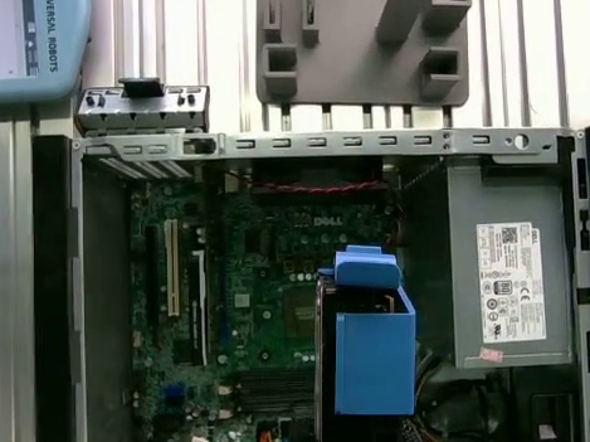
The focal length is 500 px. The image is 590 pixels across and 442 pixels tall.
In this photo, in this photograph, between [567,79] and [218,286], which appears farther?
[567,79]

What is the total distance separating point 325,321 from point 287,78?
352mm

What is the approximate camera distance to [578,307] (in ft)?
1.00

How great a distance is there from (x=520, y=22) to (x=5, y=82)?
0.49 metres

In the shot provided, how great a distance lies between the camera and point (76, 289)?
0.31 m

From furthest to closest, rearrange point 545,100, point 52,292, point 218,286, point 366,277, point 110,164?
point 545,100, point 218,286, point 110,164, point 52,292, point 366,277

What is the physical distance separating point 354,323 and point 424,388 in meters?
0.36

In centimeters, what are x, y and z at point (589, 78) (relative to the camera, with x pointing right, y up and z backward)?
(29.7, 14.4, -48.6)

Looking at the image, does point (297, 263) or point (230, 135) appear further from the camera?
point (297, 263)

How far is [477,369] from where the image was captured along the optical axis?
1.496 feet

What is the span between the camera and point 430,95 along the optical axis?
474 millimetres

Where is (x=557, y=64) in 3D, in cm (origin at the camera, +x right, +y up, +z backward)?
(26.5, 15.7, -48.8)

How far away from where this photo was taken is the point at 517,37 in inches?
19.32

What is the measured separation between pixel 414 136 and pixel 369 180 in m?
0.04

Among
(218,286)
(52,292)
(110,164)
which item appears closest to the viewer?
(52,292)

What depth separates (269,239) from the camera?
1.511 feet

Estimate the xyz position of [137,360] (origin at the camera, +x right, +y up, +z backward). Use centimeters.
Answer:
(-14.1, -12.6, -45.1)

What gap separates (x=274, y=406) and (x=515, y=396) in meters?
0.22

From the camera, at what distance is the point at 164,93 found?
14.18 inches

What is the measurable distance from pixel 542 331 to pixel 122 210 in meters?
0.35

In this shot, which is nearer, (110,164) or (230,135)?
(230,135)

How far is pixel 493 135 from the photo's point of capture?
1.014ft

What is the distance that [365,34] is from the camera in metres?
0.49
